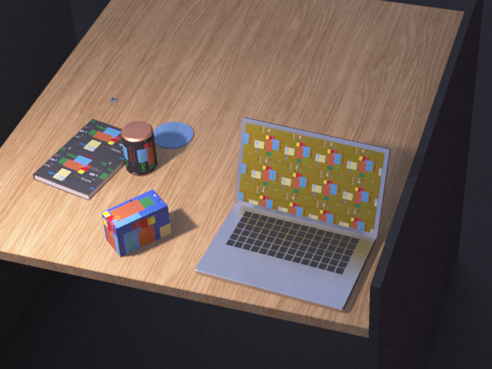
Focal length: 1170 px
- the laptop at <300, 214> to the coaster at <173, 135> straight line: 1.4ft
- the book at <85, 161> to the can at <139, 147> straight line: 0.5ft
- pixel <98, 351> to pixel <302, 188> straight line: 4.1ft
- pixel <108, 132> to pixel <277, 184> straight line: 1.6ft
